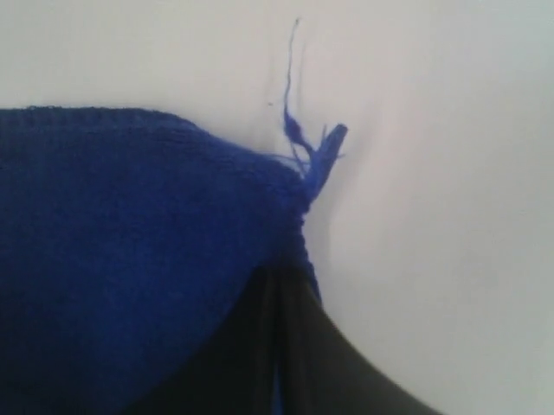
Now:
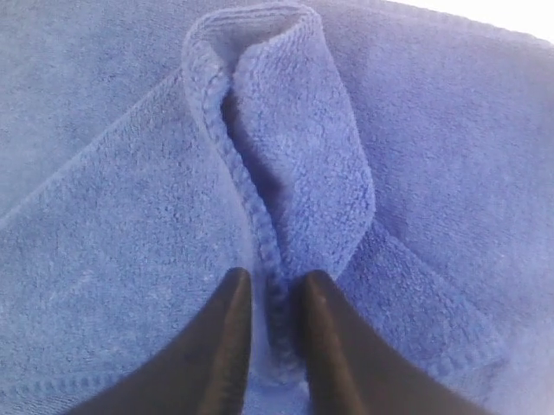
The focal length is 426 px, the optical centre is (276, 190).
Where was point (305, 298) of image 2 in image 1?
on the gripper
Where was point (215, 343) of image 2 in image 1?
on the gripper
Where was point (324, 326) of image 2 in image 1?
on the gripper
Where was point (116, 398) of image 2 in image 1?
on the gripper
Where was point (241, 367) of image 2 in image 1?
on the gripper
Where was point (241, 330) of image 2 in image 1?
on the gripper
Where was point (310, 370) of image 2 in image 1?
on the gripper
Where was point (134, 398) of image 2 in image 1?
on the gripper
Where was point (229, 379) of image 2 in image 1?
on the gripper
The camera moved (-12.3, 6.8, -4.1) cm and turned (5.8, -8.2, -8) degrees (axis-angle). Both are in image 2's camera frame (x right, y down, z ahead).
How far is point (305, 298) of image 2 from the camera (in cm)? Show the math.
In image 1: it moves with the camera, so can't triangulate
Depth ≈ 10.8 cm
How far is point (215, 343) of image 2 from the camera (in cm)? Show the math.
In image 1: it moves with the camera, so can't triangulate
Depth ≈ 7.9 cm
